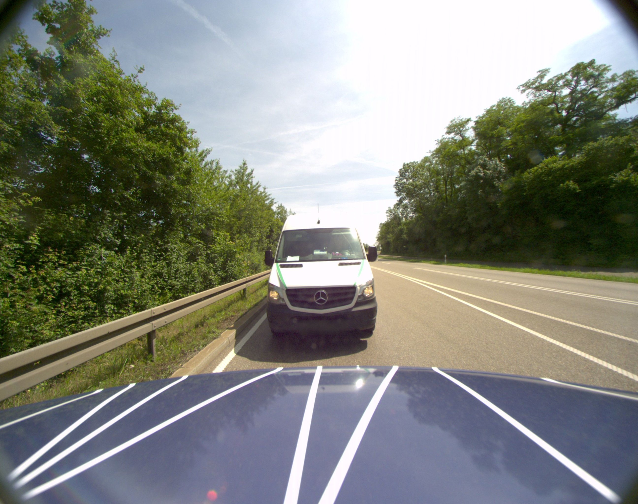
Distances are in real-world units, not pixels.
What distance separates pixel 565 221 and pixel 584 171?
3868mm

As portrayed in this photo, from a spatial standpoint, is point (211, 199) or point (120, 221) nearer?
point (120, 221)

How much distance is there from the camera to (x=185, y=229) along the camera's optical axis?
10447mm

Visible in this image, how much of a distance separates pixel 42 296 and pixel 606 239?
28169 mm

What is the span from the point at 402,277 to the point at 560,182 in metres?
16.4

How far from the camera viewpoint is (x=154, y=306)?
20.4 ft

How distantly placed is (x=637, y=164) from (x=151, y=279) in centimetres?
2905

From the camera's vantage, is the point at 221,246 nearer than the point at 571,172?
Yes

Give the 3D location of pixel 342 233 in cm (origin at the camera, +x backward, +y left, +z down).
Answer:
(-485, -47, -45)

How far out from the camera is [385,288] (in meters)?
10.0

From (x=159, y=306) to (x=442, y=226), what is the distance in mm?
38883

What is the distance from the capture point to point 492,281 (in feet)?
35.9

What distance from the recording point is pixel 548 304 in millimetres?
6446

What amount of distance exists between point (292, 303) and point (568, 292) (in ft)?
33.6

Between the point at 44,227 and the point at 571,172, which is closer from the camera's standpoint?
the point at 44,227

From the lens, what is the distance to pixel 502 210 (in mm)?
23715

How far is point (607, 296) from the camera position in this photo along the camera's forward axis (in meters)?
7.14

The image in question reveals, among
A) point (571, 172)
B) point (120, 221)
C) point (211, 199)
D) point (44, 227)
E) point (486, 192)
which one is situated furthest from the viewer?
point (486, 192)

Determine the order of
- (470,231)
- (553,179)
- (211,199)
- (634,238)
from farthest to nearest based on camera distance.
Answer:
1. (470,231)
2. (553,179)
3. (634,238)
4. (211,199)

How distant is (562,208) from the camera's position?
709 inches

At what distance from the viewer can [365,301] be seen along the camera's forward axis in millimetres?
3625

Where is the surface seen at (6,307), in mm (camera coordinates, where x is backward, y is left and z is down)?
(-3399, 4767, 803)

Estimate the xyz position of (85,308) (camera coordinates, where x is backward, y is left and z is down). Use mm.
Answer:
(-4564, 4779, 1108)
